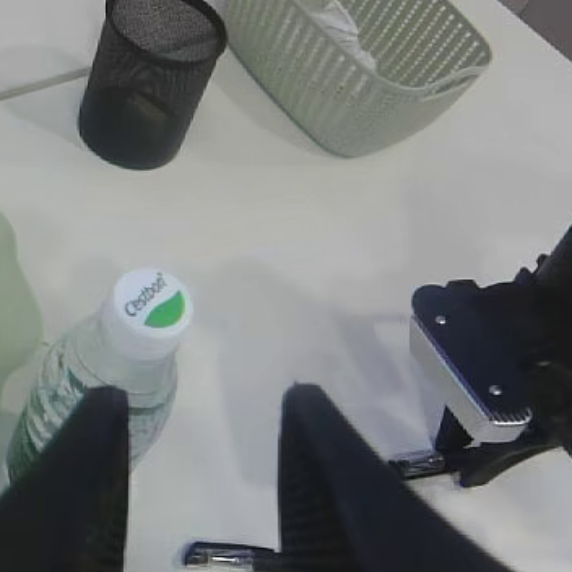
<question>check: width of the bottle cap at (148, 309) < 5 cm? True or false?</question>
<answer>True</answer>
<question>Could you tell me how far apart the bottle cap at (148, 309) and the basket at (358, 109) really are? Use cm.</question>
<answer>Approximately 37.8 cm</answer>
